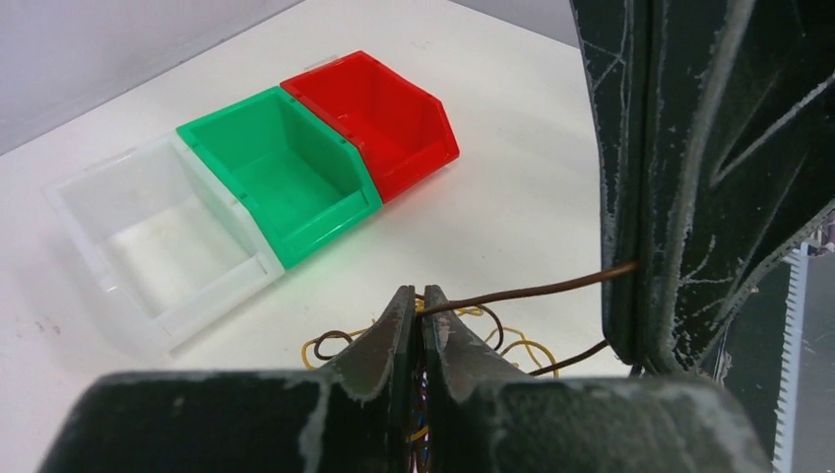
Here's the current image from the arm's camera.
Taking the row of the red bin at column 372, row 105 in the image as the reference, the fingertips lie below it.
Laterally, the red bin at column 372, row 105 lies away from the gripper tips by 6 cm left.
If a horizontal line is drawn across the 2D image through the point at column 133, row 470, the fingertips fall above it.
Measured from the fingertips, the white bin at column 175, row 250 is 37 cm away.
